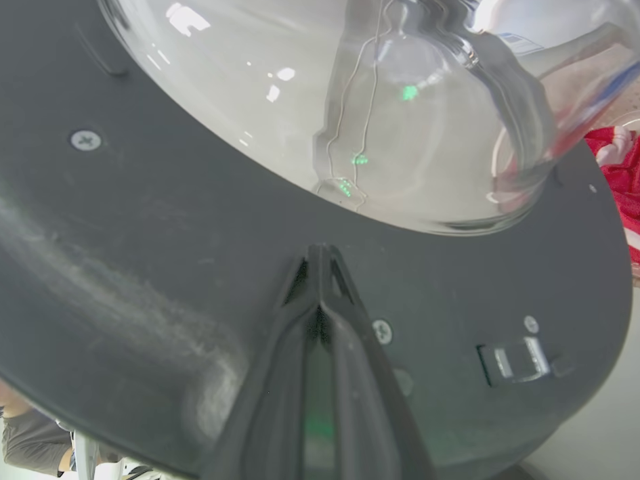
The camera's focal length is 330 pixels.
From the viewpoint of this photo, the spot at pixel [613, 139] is 43.8 centimetres away.
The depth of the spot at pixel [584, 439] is 48.1 centimetres.
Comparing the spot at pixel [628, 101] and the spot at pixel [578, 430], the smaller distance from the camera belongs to the spot at pixel [628, 101].
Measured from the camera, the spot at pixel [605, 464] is 45.1 centimetres away.
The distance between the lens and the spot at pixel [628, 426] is 44.0 centimetres.
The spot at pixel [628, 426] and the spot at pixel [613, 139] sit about 38.4 centimetres from each other.
